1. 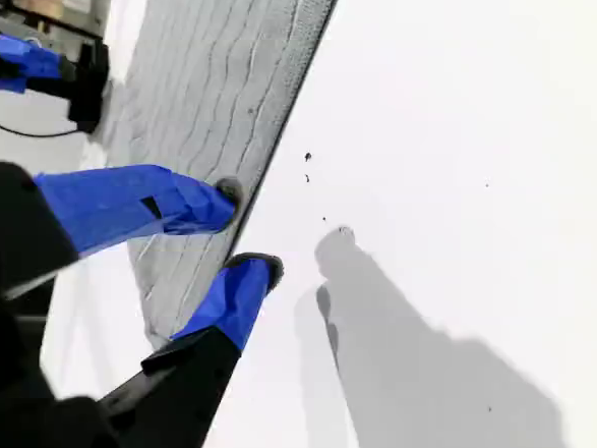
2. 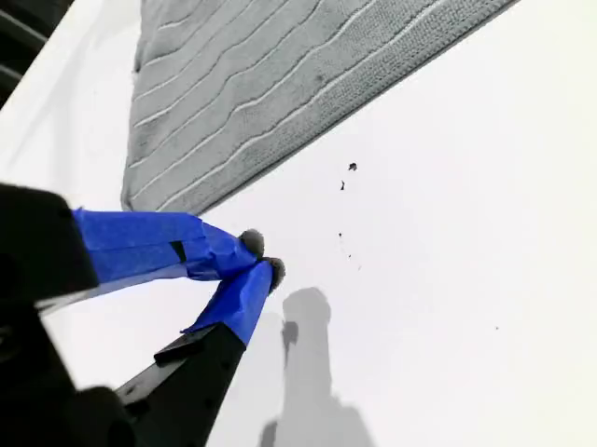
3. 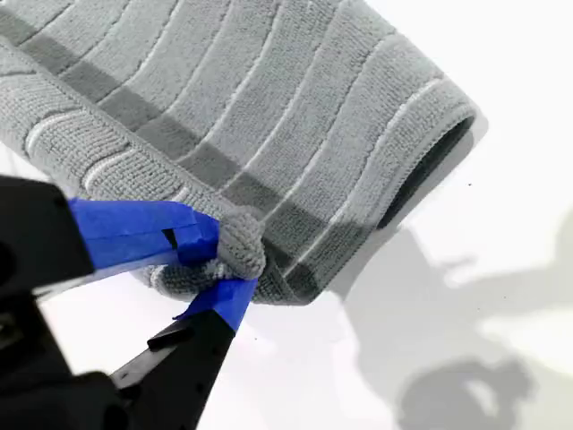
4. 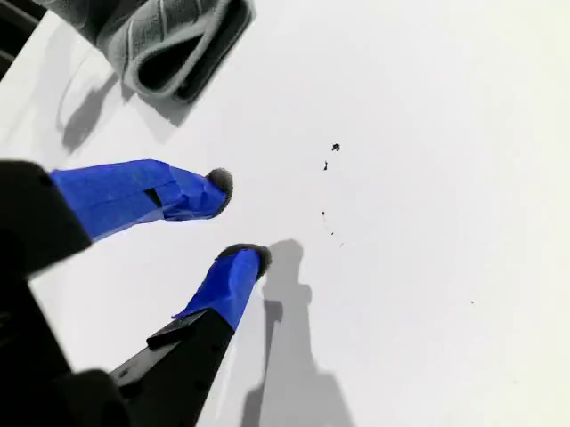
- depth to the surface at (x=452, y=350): 11.6 centimeters
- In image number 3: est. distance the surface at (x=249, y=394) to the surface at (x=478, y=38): 21.8 centimeters
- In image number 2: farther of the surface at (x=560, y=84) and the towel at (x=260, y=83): the towel at (x=260, y=83)
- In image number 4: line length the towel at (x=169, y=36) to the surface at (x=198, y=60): 2.5 centimeters
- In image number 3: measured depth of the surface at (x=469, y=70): 15.5 centimeters
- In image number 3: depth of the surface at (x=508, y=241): 16.2 centimeters
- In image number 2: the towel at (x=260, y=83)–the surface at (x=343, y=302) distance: 12.6 centimeters
